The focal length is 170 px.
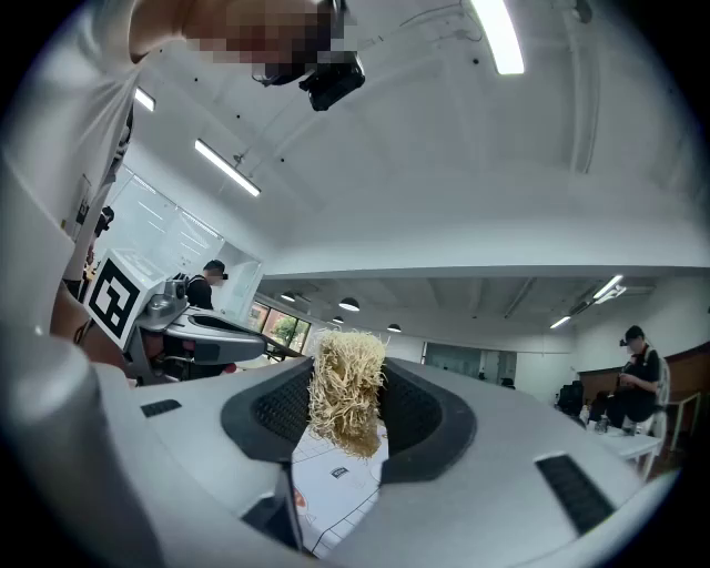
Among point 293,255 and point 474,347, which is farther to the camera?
point 474,347

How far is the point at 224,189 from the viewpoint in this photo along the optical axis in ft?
8.464

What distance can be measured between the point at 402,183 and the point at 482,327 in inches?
201.02

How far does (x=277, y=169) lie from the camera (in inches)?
97.62

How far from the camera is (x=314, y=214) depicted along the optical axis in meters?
3.339

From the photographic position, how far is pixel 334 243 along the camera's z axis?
8.168 ft

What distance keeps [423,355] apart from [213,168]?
7.460 m

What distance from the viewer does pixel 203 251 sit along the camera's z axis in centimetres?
266.4

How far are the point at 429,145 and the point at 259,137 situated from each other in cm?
246.8

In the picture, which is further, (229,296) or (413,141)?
(229,296)

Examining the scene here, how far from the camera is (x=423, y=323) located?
219.38 inches

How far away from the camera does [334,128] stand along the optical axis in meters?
1.782

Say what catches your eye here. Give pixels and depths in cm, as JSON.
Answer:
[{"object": "scrubber", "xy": [348, 388], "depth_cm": 8.3}]

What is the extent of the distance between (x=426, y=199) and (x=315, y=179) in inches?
73.75

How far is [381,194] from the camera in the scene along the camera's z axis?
2375 mm

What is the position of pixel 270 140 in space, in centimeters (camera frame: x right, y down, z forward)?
(-125.6, -213.7, 197.0)

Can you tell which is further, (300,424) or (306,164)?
(306,164)

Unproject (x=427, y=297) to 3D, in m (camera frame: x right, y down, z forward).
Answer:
(2.283, 0.536, 4.838)
